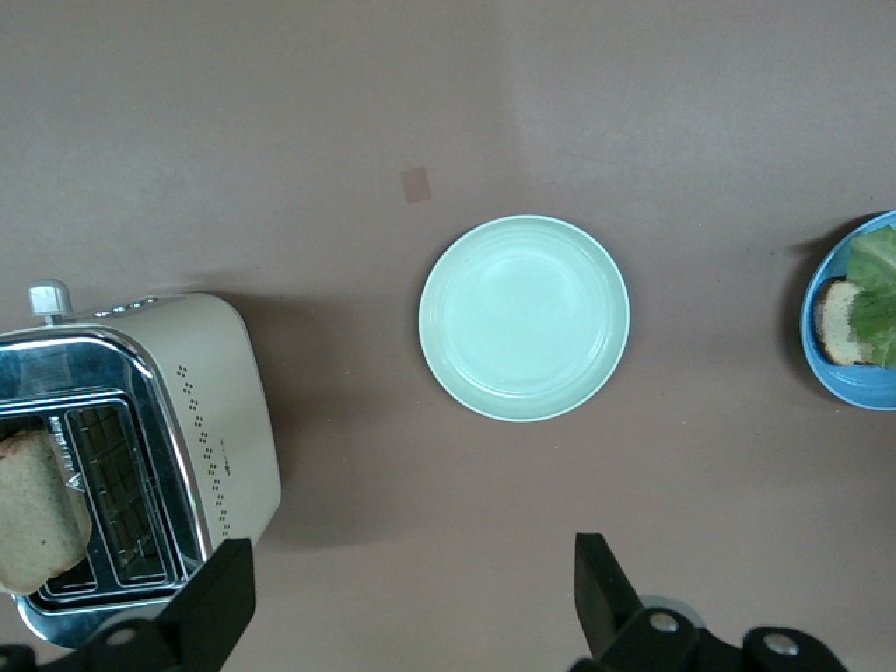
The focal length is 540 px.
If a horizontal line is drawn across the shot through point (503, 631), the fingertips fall above it.
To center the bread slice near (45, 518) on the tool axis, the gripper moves 27 centimeters to the left and 8 centimeters down.
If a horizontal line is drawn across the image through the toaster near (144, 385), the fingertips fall below it.
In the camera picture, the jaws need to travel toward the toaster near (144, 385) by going up.
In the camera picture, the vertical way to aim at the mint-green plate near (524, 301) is up.
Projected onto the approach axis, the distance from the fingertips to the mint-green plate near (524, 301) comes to 37 centimeters.
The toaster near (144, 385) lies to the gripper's left.
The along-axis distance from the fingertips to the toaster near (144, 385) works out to 20 centimeters.
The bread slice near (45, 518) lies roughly 35 centimeters from the fingertips.
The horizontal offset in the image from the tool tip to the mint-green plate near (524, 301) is 8 centimeters to the right.
